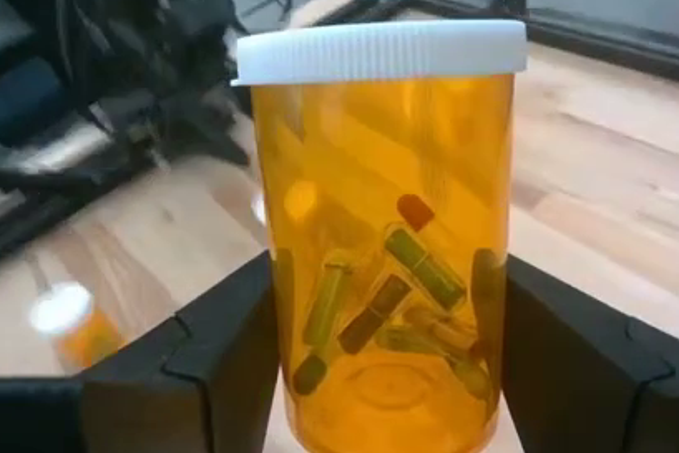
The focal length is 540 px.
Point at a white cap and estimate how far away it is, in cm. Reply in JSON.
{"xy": [402, 48], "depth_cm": 7.2}
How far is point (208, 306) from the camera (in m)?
0.078
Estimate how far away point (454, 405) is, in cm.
8.4
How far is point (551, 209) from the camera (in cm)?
44.2
